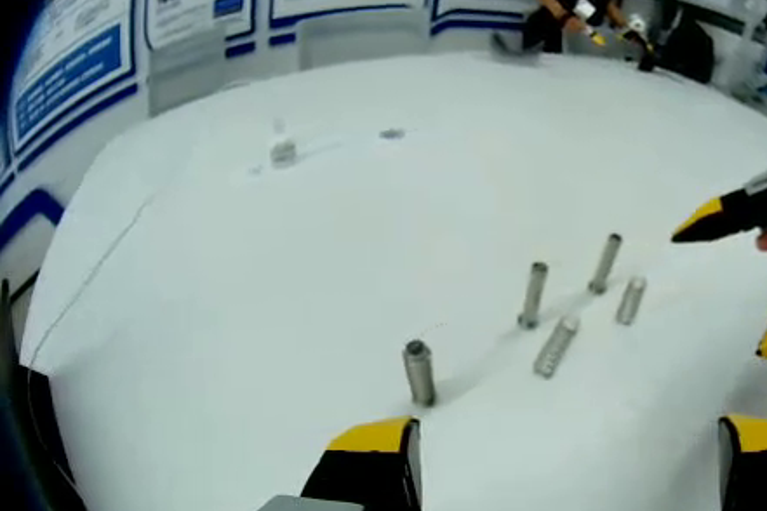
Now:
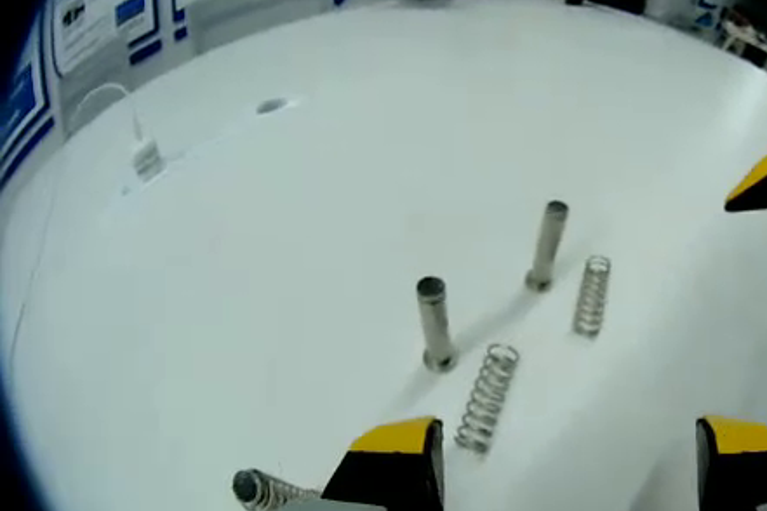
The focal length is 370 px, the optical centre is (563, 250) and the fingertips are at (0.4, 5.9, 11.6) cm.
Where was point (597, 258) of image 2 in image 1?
[637, 278]
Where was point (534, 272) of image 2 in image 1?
[594, 281]
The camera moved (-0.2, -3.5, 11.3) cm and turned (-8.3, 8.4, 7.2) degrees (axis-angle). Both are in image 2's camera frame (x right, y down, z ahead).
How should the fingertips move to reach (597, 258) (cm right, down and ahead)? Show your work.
In image 1: (637, 278)
Lens distortion: small
With the camera's turn undone = (637, 278) rotated by (8.3, -8.4, -7.2) degrees = (581, 218)
Parallax in y = 218 - 258 = -40 px
Pixels from centre = 218 - 250 = -32 px
Depth = (focal length * move down - pixels from centre * move ahead) / parallax = (370 * (-3.5) - (-32) * 11.3) / (-40) = (-1295 - (-361.6)) / (-40) = -933.4 / (-40) = 23.3 cm
Right of the camera = (x - centre x) * depth / focal length = (597 - 563) * 23.3 / 370 = 2.1 cm
Down from the camera = (y - centre y) * depth / focal length = (258 - 250) * 23.3 / 370 = 0.5 cm
From the fingertips = (right, down, depth) - fingertips = (2.1, 0.5, 23.3) - (0.4, 5.9, 11.6) = (1.7, -5.4, 11.7) cm
Between the fingers? no
